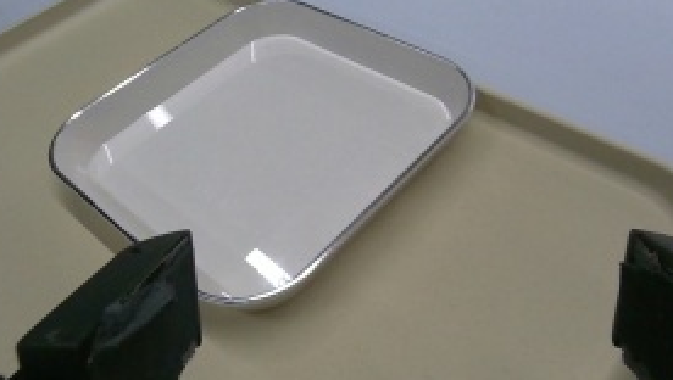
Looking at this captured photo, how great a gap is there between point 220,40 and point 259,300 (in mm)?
165

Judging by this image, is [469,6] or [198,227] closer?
[198,227]

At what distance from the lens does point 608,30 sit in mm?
276

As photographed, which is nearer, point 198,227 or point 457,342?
point 457,342

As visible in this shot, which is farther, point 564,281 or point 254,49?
point 254,49

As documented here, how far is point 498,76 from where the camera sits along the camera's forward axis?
0.864 feet

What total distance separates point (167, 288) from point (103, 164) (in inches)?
7.71

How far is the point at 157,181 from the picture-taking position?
247mm

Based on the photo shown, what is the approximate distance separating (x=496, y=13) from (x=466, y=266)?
6.77 inches

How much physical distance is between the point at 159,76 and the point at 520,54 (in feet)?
0.599

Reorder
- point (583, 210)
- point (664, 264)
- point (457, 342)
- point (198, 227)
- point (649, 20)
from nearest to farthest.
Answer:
1. point (664, 264)
2. point (457, 342)
3. point (583, 210)
4. point (198, 227)
5. point (649, 20)

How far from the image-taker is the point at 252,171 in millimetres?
241

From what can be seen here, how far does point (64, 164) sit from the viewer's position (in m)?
0.240

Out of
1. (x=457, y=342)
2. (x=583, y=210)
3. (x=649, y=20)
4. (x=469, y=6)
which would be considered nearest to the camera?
(x=457, y=342)

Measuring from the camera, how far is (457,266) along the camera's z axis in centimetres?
19.3

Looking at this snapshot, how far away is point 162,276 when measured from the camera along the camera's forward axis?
0.082 metres

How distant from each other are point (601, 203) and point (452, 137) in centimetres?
6.4

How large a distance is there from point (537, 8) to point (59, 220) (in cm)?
26.8

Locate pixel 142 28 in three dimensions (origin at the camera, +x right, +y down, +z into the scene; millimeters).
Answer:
(-118, -99, 338)

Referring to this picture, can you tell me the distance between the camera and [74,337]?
2.50 inches

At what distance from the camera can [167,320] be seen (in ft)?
0.266

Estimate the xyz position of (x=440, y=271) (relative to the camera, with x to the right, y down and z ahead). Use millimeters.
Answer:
(38, 30, 192)

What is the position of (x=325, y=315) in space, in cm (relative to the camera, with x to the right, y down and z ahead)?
(-0.4, 4.5, 18.8)
